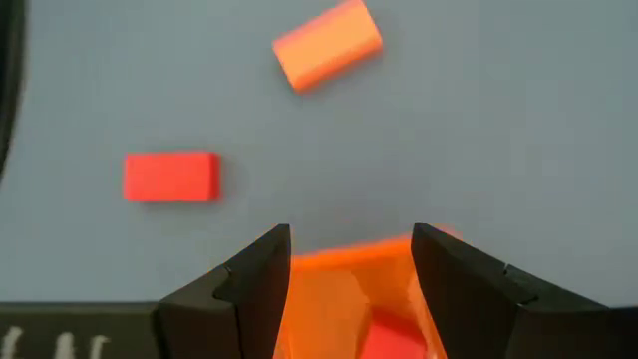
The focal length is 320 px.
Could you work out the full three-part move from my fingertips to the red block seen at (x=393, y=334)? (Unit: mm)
Right 26 mm; down 75 mm; forward 29 mm
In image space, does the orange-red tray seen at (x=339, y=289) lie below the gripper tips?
Yes
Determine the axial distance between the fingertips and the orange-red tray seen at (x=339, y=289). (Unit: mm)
59 mm
